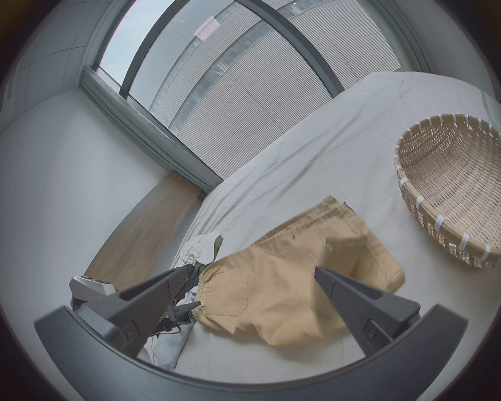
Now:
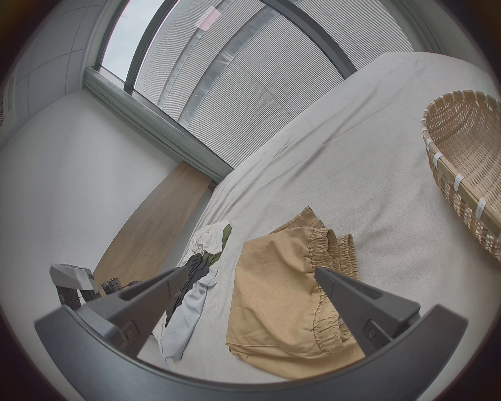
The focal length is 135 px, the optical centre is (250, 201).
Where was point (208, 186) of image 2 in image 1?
[197, 196]
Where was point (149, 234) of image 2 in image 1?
[137, 242]
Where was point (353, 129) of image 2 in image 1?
[337, 149]
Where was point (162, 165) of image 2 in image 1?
[152, 173]
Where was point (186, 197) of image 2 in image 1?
[175, 207]
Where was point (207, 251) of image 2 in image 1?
[198, 261]
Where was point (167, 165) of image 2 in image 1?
[157, 174]
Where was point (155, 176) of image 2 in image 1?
[145, 183]
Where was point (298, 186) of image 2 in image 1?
[286, 201]
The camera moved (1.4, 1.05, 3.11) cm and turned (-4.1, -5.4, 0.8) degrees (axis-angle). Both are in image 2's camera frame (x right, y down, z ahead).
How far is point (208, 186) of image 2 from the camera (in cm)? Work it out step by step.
Same point in image 1: (197, 196)
Lens distortion: small
Corrected for the turn = (197, 196) rotated by (4.1, 5.4, -0.8) degrees = (211, 187)
Shift in x = 211 - 208 = 3 px, too small to triangulate
Depth ≈ 142.6 cm
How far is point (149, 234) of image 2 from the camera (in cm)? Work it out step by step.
Same point in image 1: (137, 242)
Lens distortion: too large to triangulate
Depth ≈ 84.5 cm
